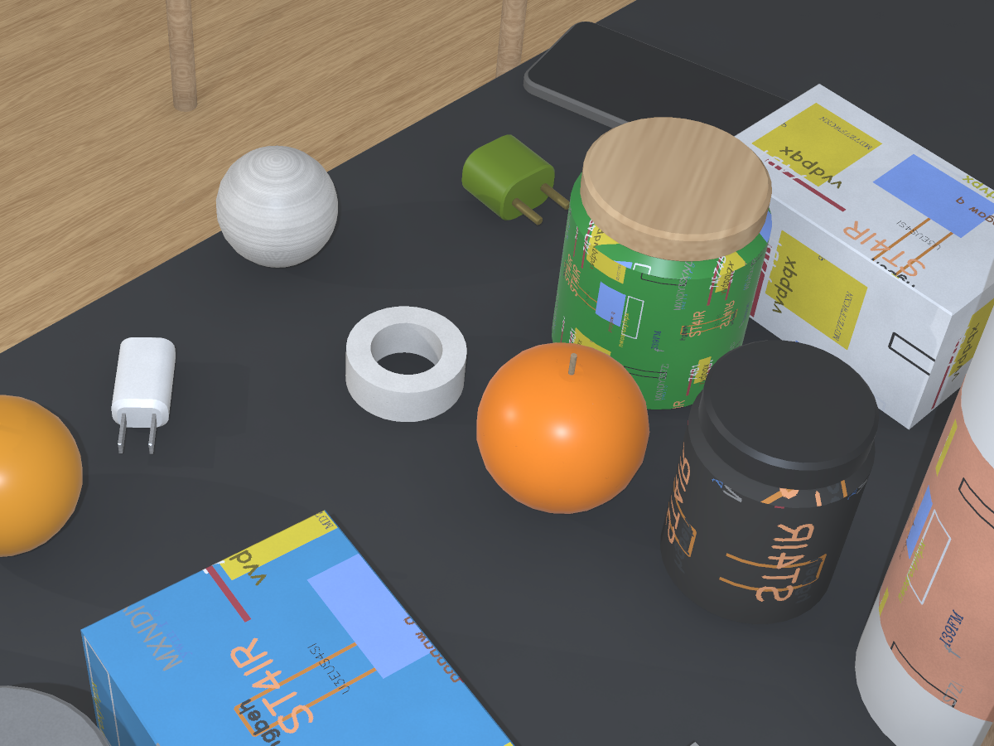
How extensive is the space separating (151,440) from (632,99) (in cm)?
34.0

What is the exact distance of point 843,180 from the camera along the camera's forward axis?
2.541ft

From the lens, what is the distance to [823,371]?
25.67 inches

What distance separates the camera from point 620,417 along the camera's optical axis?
0.685m

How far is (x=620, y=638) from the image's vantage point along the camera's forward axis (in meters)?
0.681

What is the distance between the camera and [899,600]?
62.7 centimetres

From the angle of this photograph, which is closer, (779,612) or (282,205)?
(779,612)

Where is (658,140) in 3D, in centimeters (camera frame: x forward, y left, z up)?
(73.3, -6.9, 10.0)

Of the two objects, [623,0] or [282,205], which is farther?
[623,0]

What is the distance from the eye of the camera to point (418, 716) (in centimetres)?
57.4

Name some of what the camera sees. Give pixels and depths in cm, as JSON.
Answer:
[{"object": "charger", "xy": [510, 179], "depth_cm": 83.1}]

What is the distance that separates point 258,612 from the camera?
598mm

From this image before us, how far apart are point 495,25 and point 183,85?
428mm

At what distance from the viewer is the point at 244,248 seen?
0.786 meters

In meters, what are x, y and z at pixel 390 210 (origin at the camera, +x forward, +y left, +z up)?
(0.848, 0.053, 0.080)

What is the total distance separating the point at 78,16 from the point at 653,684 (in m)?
1.674

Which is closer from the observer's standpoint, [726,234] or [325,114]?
[726,234]

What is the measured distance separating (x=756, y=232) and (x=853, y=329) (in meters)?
0.084
